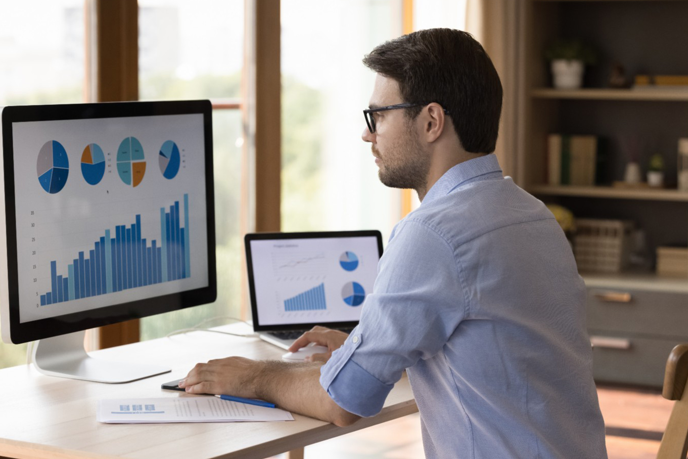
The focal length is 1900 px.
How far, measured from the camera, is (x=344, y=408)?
282 centimetres

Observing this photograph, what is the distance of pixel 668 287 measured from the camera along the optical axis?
8.41 metres

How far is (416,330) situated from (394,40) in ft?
1.89

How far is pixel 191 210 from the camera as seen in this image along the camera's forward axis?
12.8 feet

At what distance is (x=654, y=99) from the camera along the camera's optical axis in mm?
9379

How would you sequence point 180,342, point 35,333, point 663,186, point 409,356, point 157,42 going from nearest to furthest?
1. point 409,356
2. point 35,333
3. point 180,342
4. point 157,42
5. point 663,186

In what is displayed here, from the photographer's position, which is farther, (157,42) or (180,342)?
(157,42)

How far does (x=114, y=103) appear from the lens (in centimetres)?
352

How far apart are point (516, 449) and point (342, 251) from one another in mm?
1727

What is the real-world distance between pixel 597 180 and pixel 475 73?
6.63m

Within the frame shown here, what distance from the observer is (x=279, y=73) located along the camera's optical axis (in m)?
7.30

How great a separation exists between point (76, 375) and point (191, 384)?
329 millimetres

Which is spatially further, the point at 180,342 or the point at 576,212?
the point at 576,212

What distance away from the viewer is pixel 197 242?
12.9ft

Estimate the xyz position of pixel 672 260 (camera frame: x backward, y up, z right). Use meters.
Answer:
(-9.00, -0.15, 1.55)

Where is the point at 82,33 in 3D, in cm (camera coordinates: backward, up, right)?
(-609, 63, -84)

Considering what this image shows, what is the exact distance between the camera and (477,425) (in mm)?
2728

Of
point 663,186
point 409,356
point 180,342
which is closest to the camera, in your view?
point 409,356

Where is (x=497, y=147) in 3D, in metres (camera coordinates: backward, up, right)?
(-8.72, 0.37, 0.70)

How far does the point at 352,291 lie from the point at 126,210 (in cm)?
85

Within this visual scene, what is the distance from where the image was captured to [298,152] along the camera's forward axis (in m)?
7.75

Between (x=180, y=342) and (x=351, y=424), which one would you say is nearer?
(x=351, y=424)

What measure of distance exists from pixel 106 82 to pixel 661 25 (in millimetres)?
4068
